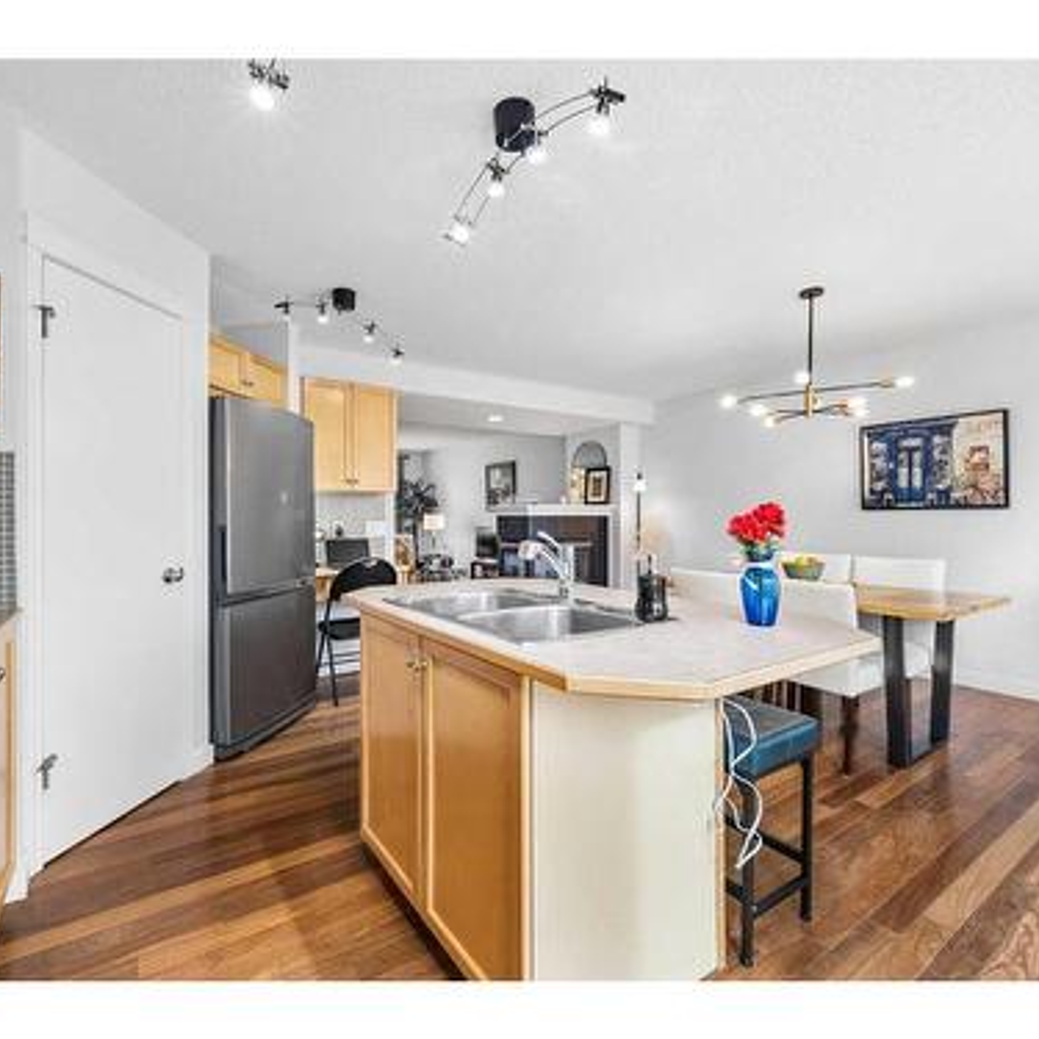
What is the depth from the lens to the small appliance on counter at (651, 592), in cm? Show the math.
Edges: (652, 553), (651, 622)
Real size parallel to the image plane ~ 18.7 cm
Size in the image = sqrt((652 - 651)**2 + (622 - 553)**2) = 69 px
Focal length ~ 570 px
Distance from the camera = focal length * real size / size in the image = 570 * 18.7 / 69 = 154.5 cm
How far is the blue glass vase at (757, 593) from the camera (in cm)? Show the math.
Edges: (760, 560), (760, 627)
Real size parallel to the image plane ~ 17.2 cm
Size in the image = 627 - 560 = 67 px
Distance from the camera = focal length * real size / size in the image = 570 * 17.2 / 67 = 146.3 cm
